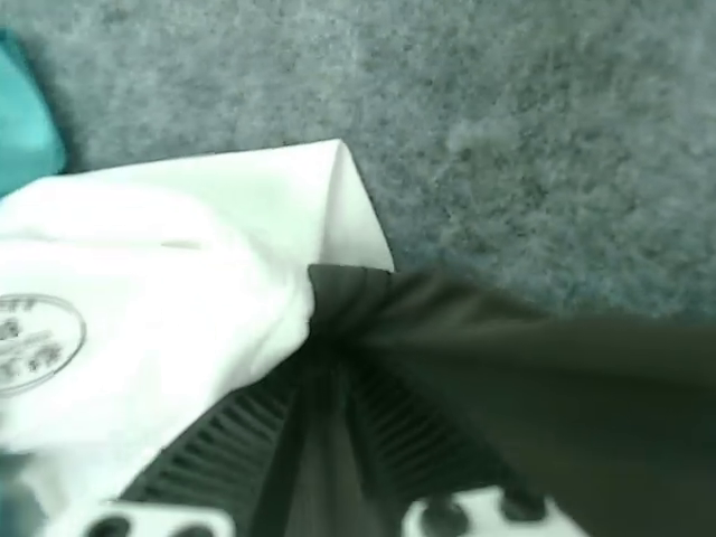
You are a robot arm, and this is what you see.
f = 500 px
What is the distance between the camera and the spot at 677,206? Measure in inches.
4.9 inches.
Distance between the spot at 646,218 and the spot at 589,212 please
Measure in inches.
0.6 inches.
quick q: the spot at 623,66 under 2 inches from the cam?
Nope.
